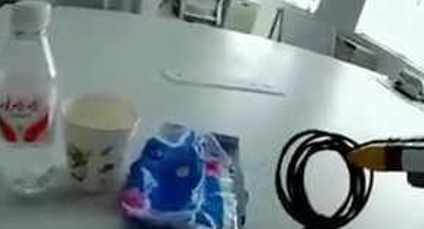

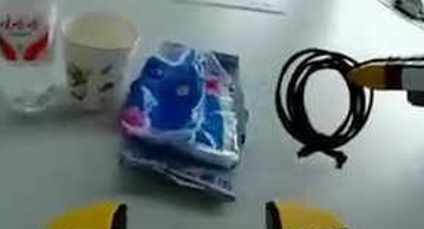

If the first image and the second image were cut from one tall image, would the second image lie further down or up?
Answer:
down
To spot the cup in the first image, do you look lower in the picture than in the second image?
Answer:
yes
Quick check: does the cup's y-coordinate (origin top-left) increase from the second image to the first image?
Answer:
yes
